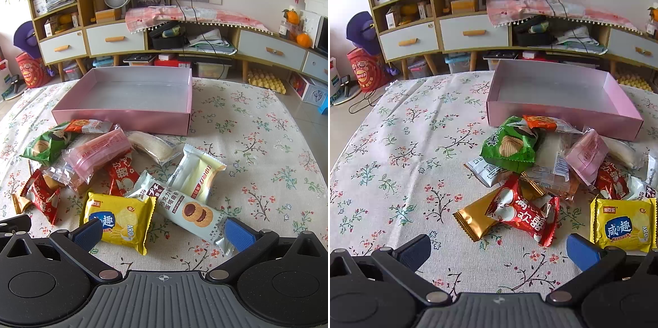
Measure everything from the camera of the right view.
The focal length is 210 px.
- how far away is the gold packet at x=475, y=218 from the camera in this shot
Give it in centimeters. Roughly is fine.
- 22 centimeters.
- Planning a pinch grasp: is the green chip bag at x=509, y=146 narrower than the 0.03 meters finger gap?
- No.
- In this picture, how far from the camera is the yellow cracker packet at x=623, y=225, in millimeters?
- 189 millimeters.
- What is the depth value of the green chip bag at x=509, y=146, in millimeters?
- 215 millimeters.
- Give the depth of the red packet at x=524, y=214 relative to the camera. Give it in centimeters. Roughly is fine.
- 20 centimeters.
